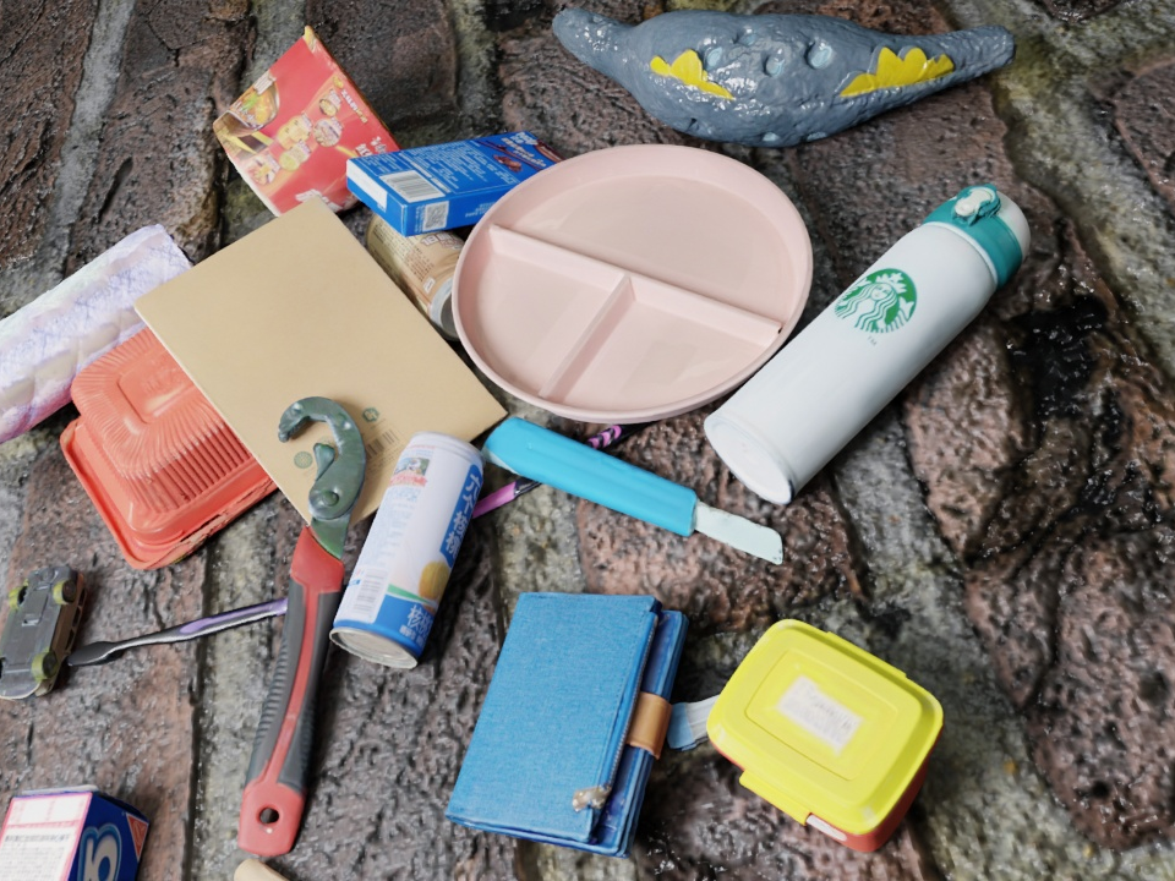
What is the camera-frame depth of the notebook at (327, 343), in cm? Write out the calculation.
Edges: (189, 270), (379, 505)
True size across the line of sight ≈ 19.8 cm
Size in the image = √((379 - 189)² + (505 - 270)²) = 302 px
Focal length ≈ 1120 px
Distance from the camera = focal length · true size / size in the image = 1120 · 19.8 / 302 = 73.4 cm
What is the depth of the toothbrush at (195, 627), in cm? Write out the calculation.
Edges: (65, 661), (289, 602)
True size across the line of sight ≈ 14.6 cm
Size in the image = √((289 - 65)² + (661 - 602)²) = 232 px
Distance from the camera = focal length · true size / size in the image = 1120 · 14.6 / 232 = 70.5 cm
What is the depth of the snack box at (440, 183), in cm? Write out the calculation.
Edges: (350, 191), (560, 157)
True size across the line of sight ≈ 15.6 cm
Size in the image = √((560 - 350)² + (191 - 157)²) = 213 px
Distance from the camera = focal length · true size / size in the image = 1120 · 15.6 / 213 = 82.0 cm
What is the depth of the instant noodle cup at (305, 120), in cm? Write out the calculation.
Edges: (258, 78), (354, 203)
True size across the line of sight ≈ 12.4 cm
Size in the image = √((354 - 258)² + (203 - 78)²) = 158 px
Distance from the camera = focal length · true size / size in the image = 1120 · 12.4 / 158 = 87.9 cm
